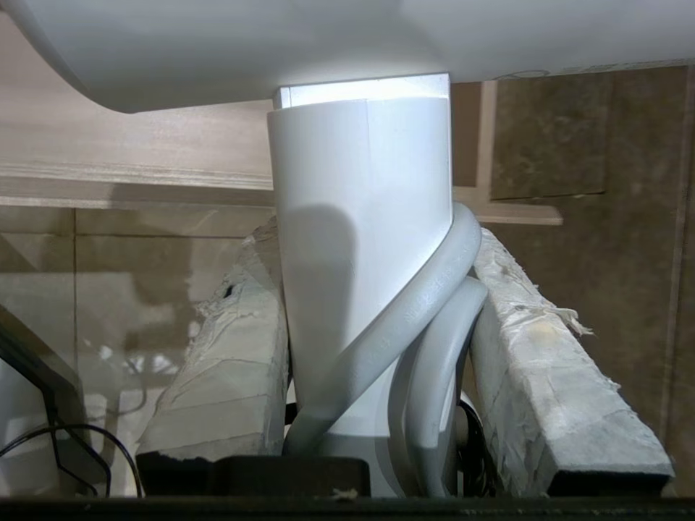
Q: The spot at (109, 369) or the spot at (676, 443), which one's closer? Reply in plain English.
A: The spot at (676, 443) is nearer.
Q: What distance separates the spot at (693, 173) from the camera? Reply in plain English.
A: Its depth is about 39.3 cm.
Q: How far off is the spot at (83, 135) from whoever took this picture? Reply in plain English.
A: 45.1 cm or so.
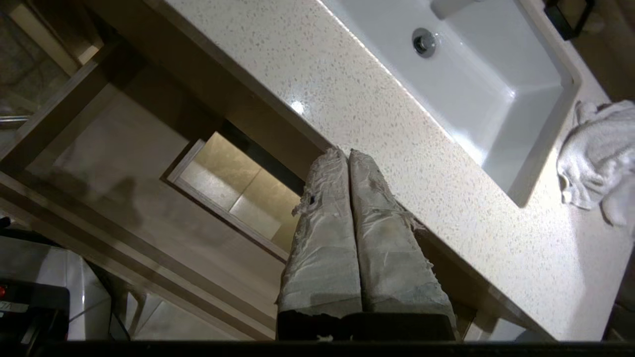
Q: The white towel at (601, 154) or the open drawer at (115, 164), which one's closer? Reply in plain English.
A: The white towel is nearer.
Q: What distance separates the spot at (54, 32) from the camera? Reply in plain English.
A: Its depth is about 62.6 cm.
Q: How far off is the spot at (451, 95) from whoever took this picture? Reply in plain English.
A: 62.3 cm or so.
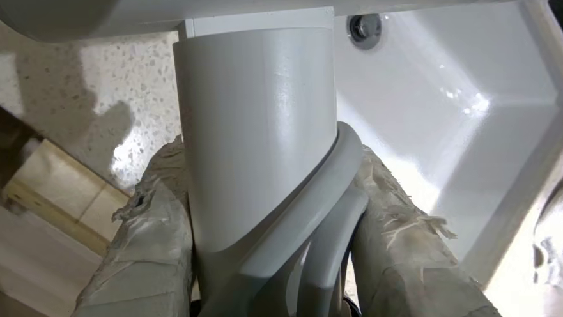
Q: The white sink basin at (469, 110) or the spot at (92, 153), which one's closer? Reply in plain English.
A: The spot at (92, 153) is nearer.
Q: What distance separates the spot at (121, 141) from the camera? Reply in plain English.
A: Its depth is about 25.9 cm.
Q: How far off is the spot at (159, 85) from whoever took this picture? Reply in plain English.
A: 26.9 cm or so.
